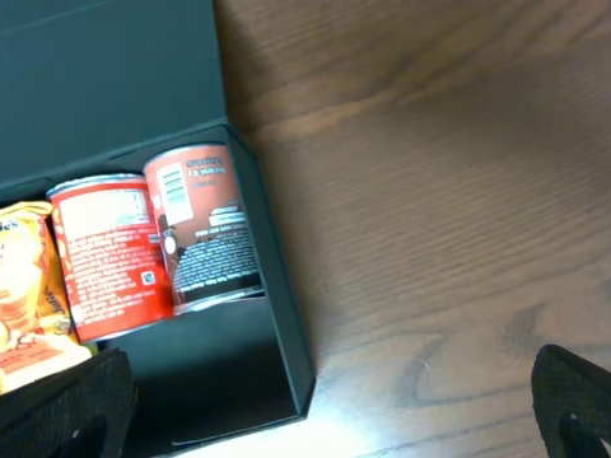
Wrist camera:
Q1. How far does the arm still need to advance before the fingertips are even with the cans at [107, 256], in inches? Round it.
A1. 6

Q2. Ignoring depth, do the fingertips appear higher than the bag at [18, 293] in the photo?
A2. no

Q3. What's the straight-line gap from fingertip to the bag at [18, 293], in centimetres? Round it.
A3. 24

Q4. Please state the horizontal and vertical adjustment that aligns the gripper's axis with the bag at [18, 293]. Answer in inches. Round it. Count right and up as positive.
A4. [-7, -3]

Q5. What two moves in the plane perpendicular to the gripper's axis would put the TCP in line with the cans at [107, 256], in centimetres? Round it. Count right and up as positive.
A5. [-14, -5]

